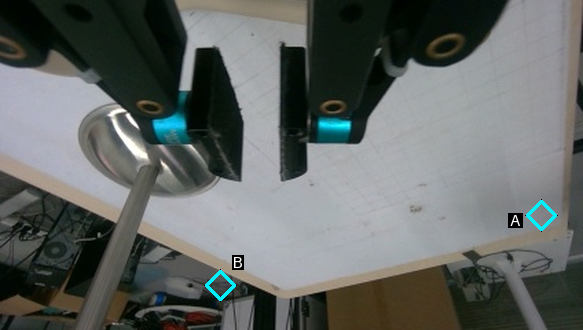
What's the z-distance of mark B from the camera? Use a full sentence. The camera's distance to mark B comes out to 2.404 meters.
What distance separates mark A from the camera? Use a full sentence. The camera is separated from mark A by 0.421 meters.
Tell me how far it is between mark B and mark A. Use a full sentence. The real-world distance between mark B and mark A is approximately 2.371 meters.
